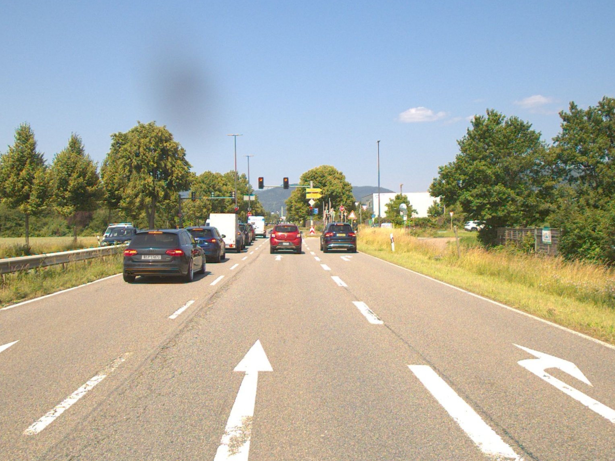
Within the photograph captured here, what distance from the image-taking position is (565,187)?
1735 inches

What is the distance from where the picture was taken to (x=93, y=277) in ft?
58.8

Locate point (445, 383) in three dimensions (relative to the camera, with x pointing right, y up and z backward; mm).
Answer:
(1360, -1443, -6461)

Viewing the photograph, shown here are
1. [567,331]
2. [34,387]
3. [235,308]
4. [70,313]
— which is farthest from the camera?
[235,308]

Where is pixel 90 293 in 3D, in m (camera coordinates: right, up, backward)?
(-4.97, -1.37, -14.90)

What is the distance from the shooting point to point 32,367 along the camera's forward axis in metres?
7.21

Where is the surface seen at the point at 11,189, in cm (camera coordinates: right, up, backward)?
(-2352, 306, -5152)

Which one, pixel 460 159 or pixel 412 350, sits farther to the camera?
pixel 460 159

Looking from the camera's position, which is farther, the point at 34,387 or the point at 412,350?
the point at 412,350

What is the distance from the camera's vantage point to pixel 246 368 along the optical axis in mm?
7102

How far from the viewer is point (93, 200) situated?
6653 cm

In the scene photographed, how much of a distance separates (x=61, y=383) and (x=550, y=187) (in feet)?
146

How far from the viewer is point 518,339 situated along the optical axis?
897 centimetres

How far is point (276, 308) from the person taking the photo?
12.2 m

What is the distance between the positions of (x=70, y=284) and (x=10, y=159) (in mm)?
40868

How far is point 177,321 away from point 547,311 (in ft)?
20.7

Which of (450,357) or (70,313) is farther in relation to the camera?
(70,313)

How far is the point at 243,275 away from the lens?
66.1 ft

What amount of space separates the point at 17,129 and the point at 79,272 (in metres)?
40.1

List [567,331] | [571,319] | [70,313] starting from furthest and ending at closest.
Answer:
[70,313] → [571,319] → [567,331]

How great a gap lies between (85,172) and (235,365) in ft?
205

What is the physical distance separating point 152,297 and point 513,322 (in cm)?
752

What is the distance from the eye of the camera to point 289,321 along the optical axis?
1047 cm
